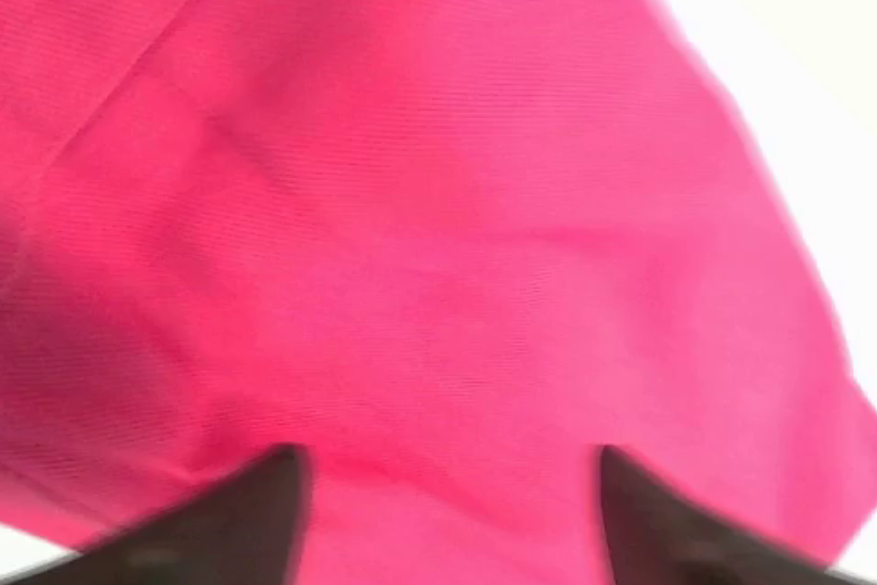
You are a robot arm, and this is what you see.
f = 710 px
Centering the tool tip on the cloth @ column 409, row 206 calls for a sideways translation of 1cm left.
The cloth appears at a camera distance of 20cm.
